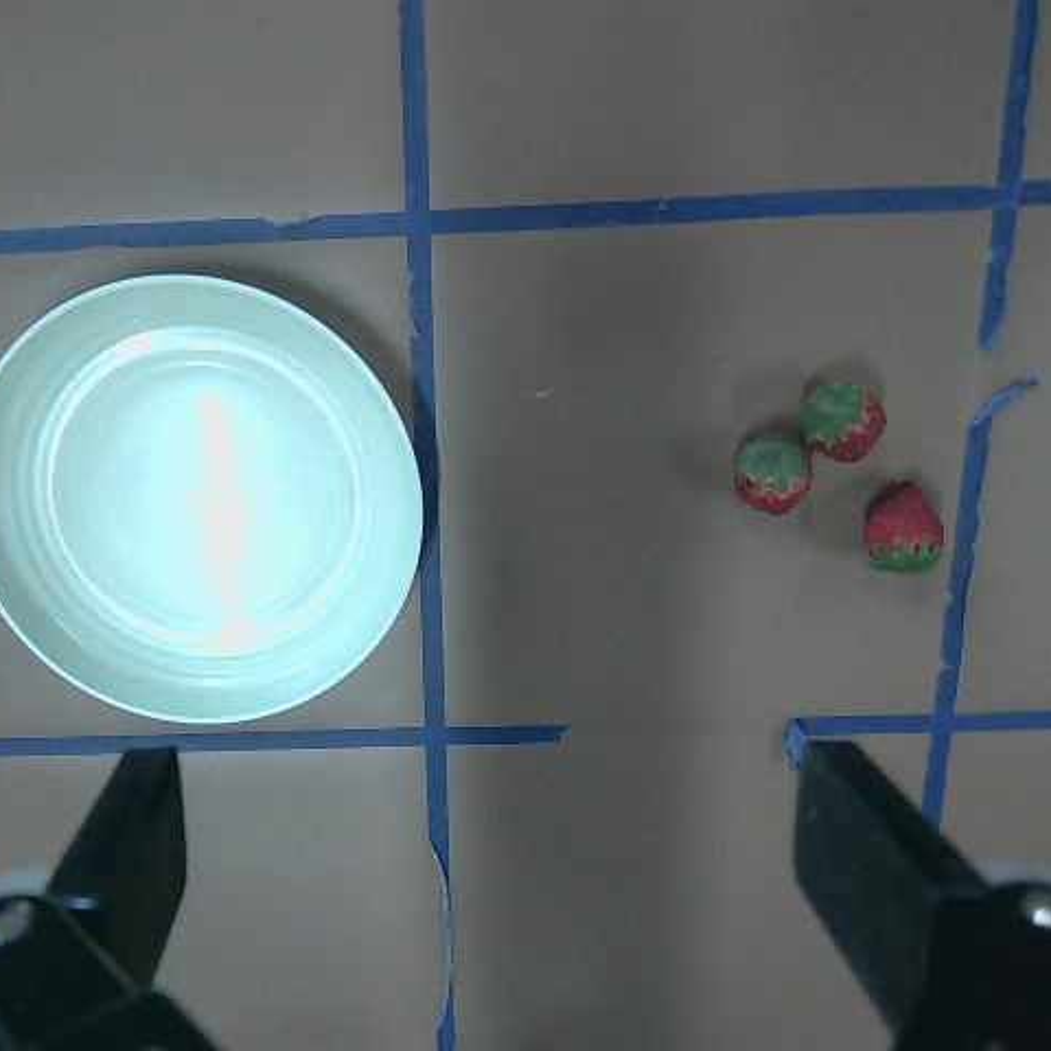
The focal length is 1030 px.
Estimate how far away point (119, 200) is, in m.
0.425
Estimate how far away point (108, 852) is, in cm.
11.4
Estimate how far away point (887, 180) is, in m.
0.413
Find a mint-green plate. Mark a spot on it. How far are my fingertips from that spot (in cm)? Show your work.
Where the fingertips would meet: pixel (487, 770), depth ≈ 15.9 cm
Mint-green plate: pixel (189, 487), depth ≈ 45.5 cm
Forward = object depth − fingertip depth = 45.5 − 15.9 = 29.6 cm
Right of the fingertips ≈ -11.1 cm
Down from the fingertips ≈ -5.4 cm
Distance = √(forward² + right² + down²) = √(29.6² + (-11.1)² + (-5.4)²) = 32.1 cm
